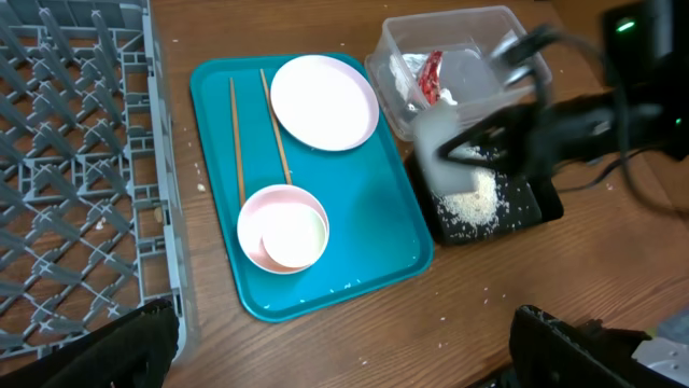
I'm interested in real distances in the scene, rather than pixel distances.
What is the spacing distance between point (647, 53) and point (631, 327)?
0.579m

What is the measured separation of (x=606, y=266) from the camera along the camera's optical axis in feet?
2.214

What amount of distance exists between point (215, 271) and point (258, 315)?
8.2 centimetres

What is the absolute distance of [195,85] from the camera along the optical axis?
20.85 inches

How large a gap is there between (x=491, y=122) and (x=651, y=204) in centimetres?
70.6

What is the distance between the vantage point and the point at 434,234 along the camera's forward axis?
1.876 feet

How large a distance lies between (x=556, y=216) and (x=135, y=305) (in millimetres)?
675

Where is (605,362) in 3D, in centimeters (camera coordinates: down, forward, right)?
(3.1, 6.4, 4.8)

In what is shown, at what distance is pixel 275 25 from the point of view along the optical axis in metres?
0.635

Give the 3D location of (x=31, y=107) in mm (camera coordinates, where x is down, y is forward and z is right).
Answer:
(-113, 448, -406)

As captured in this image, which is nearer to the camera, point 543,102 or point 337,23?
point 543,102

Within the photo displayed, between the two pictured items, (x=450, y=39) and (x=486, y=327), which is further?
(x=450, y=39)

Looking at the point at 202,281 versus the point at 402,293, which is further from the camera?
the point at 402,293

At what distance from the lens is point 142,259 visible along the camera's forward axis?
1.414 feet

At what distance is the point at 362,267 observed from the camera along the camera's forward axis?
52.0 cm

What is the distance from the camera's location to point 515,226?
63.3 centimetres

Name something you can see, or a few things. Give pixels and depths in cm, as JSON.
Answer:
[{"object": "tray", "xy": [377, 226], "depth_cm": 55.1}]

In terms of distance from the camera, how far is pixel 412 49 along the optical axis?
0.682 m
